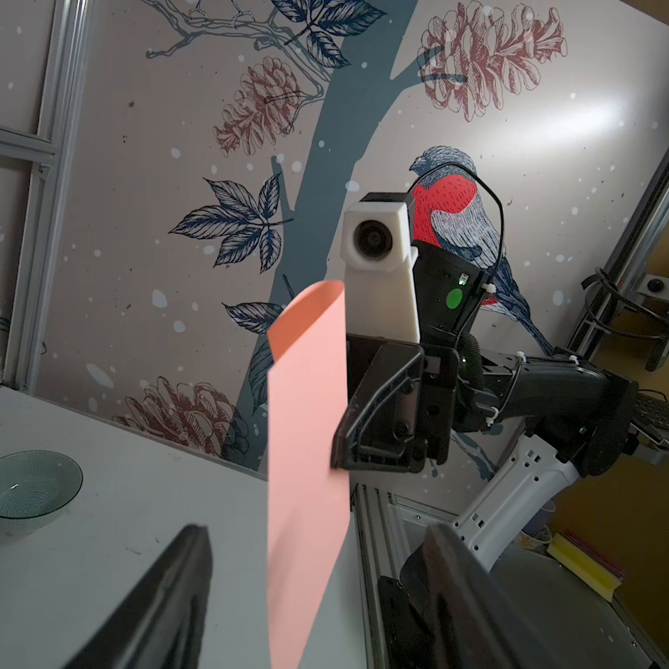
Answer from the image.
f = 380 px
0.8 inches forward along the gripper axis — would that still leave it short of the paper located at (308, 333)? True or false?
true
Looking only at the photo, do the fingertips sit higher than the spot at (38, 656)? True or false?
true
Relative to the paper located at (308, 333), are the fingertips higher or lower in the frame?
lower
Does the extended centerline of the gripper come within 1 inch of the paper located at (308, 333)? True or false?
false
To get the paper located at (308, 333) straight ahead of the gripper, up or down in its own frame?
up
